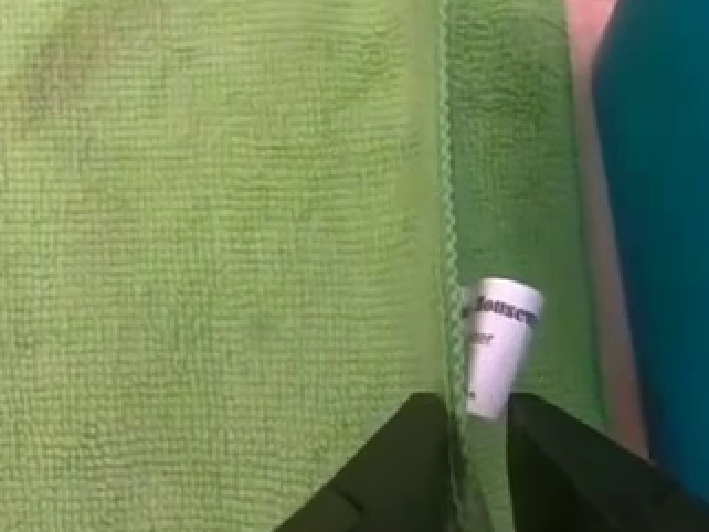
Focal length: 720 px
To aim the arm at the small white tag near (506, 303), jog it 0.3 inches right and 0.4 inches up.
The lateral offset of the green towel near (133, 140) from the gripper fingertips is 2.4 inches left.
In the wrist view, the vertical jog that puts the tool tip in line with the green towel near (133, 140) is 1.4 inches up.
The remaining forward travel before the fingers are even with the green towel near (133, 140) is 1.6 inches.
